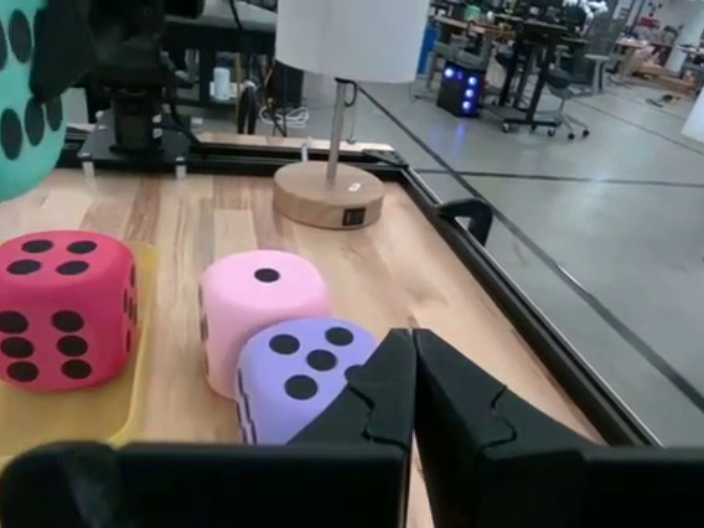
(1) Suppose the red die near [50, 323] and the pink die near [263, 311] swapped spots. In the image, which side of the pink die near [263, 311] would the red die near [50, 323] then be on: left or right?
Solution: right
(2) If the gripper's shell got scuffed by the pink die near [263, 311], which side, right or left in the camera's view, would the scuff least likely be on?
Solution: right
